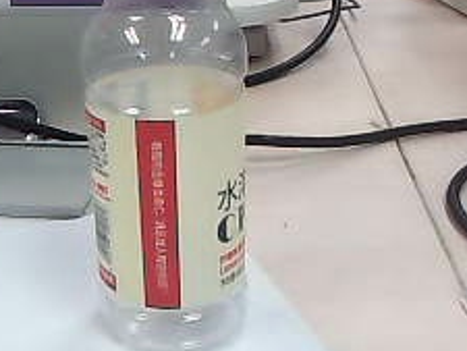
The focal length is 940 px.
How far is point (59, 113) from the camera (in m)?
0.605
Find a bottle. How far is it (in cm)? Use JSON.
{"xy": [165, 46], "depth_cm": 34.0}
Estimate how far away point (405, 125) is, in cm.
60.2
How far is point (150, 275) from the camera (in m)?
0.376
